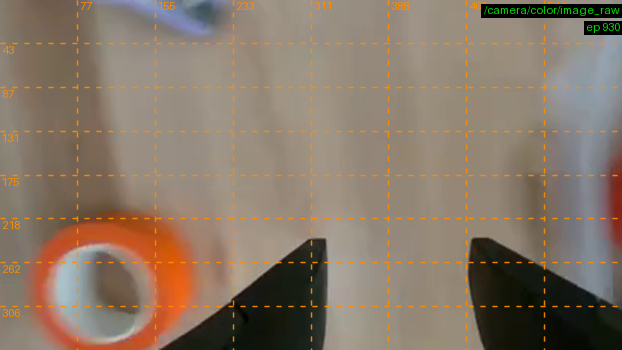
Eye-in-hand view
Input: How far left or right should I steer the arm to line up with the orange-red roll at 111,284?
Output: left: 12.6 cm
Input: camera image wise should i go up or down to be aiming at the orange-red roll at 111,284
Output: down
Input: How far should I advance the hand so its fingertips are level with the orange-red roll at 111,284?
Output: approximately 9.7 cm
